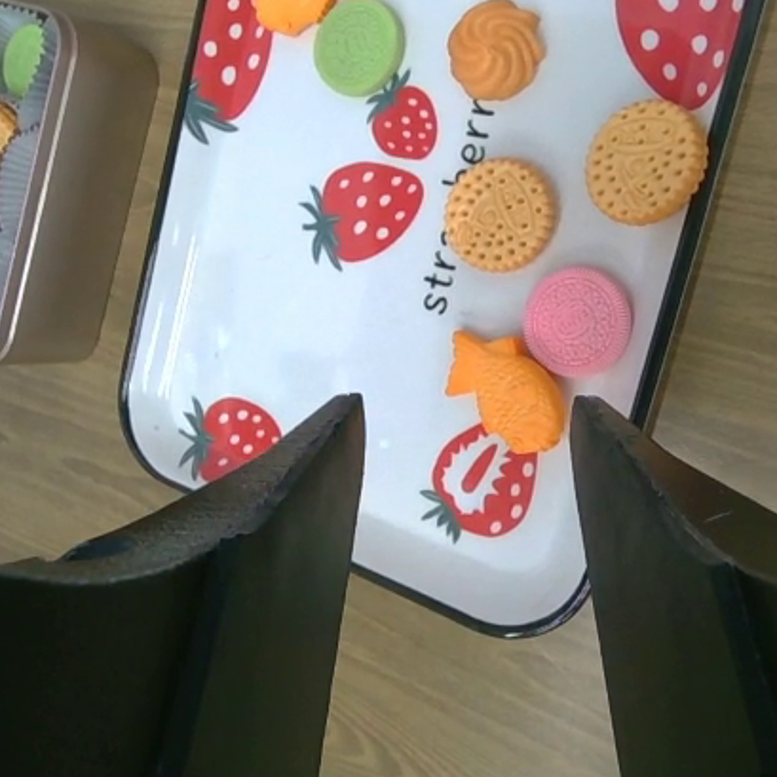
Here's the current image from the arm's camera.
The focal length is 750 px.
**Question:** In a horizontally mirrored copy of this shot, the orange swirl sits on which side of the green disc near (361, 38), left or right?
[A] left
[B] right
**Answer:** A

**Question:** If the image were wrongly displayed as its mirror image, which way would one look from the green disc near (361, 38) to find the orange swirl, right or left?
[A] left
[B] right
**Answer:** A

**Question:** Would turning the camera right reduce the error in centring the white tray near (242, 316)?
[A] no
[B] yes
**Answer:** A

